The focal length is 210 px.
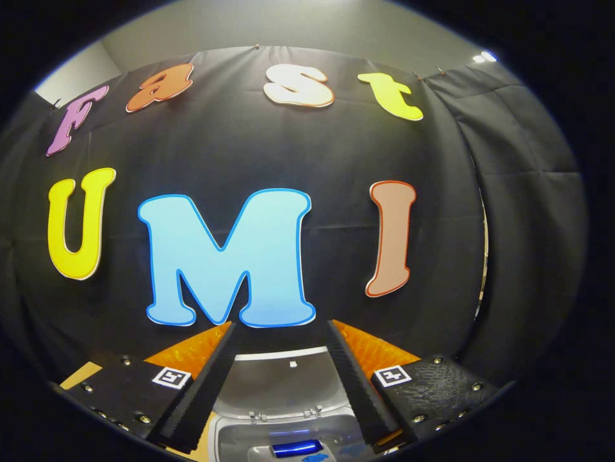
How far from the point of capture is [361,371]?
73 mm

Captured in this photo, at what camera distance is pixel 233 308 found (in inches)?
12.72

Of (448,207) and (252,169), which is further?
(448,207)

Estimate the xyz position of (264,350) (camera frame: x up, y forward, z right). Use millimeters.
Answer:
(-285, 353, -83)

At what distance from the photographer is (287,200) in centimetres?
35.4

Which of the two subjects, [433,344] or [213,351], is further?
[433,344]

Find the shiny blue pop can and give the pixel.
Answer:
(293,447)

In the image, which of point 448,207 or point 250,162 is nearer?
point 250,162

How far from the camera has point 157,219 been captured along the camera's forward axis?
298 millimetres

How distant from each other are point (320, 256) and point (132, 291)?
1.302 ft

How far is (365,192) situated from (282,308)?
0.306m

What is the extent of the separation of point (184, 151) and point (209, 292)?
0.316 metres

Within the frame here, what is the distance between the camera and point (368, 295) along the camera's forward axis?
42.0cm

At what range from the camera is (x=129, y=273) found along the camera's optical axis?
28.2 cm

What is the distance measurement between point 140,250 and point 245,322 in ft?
0.852

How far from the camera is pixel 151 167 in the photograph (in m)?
0.301

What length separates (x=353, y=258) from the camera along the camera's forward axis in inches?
15.65

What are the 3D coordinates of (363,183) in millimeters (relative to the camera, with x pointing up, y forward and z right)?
(111, 406, 119)
